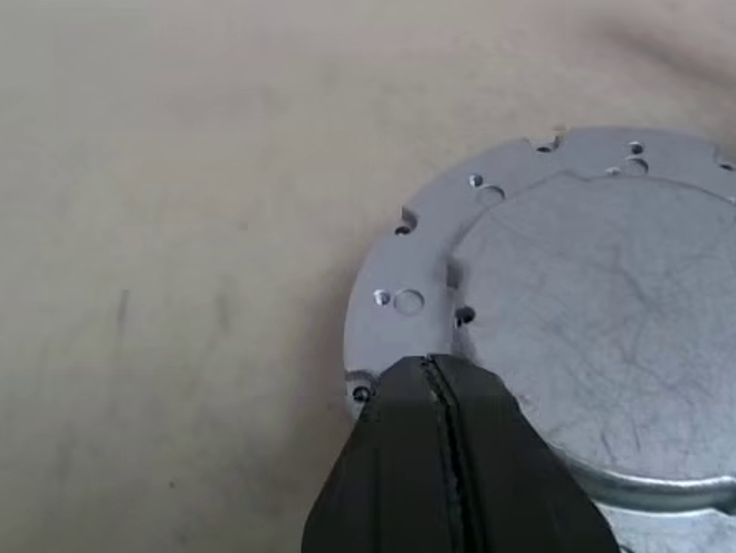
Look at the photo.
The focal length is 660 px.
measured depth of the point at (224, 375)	13 cm
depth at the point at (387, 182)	17 cm
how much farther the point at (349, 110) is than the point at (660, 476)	10 cm
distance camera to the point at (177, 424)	13 cm
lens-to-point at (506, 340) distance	11 cm
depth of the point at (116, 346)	14 cm
